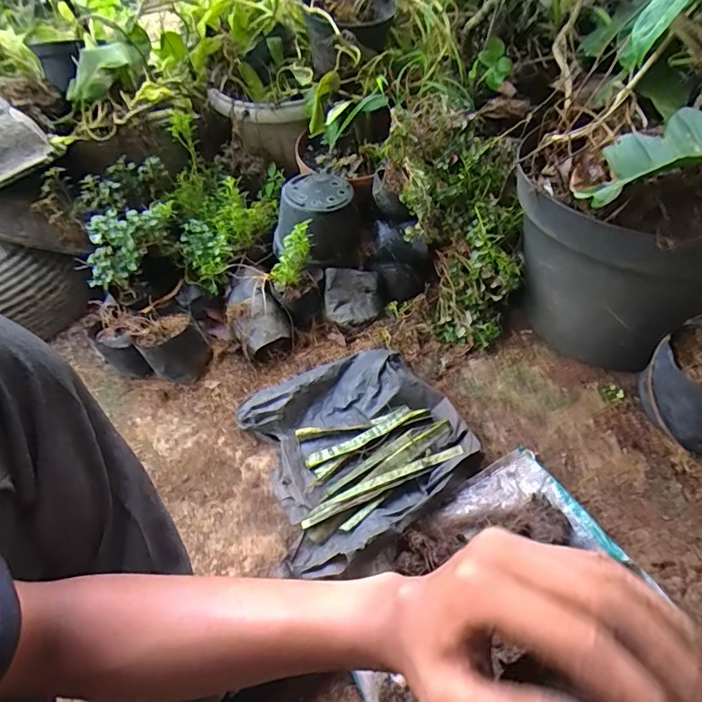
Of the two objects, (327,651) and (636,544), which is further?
(636,544)

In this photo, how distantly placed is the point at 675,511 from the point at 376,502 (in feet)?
1.225

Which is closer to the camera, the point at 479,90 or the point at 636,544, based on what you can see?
the point at 636,544

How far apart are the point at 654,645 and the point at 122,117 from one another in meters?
1.066

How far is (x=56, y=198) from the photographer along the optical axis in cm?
87.1

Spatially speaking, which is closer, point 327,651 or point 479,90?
point 327,651

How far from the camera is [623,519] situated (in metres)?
0.585

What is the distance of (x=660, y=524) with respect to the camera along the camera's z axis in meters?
0.579

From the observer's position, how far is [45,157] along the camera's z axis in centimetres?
83.3

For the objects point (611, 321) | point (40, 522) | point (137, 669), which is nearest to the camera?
point (137, 669)

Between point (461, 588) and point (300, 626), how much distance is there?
10.7cm

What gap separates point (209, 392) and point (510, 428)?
0.499 m

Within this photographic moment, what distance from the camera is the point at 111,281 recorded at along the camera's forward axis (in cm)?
85.0

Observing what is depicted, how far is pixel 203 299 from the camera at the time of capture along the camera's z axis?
894mm

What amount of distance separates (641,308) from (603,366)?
151mm

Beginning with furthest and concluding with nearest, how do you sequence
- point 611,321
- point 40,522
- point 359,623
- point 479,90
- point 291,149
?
1. point 291,149
2. point 479,90
3. point 611,321
4. point 40,522
5. point 359,623

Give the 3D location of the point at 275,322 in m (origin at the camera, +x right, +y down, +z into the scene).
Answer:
(-0.132, -0.049, 0.815)

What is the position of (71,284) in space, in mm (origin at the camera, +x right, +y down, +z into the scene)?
(-563, -135, 944)

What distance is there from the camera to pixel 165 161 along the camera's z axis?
3.235ft

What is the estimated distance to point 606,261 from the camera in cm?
57.7

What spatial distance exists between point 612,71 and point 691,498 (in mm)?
599

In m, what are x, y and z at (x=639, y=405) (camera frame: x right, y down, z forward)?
(0.420, 0.079, 0.684)

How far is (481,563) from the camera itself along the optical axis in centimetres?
19.2
